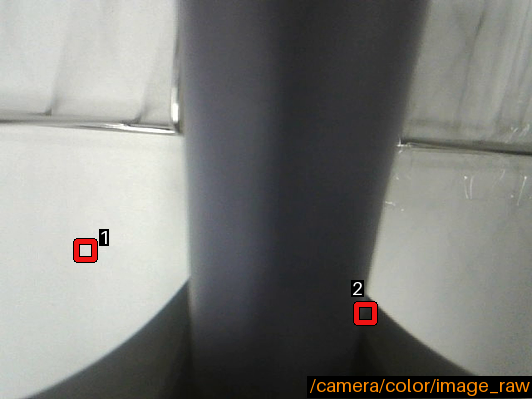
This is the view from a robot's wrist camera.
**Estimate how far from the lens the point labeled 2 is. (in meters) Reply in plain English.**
The point labeled 2 sits about 0.088 m away.

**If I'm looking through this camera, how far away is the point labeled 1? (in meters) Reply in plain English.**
It's 0.188 m away.

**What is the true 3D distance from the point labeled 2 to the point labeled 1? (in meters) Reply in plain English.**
Roughly 0.143 m.

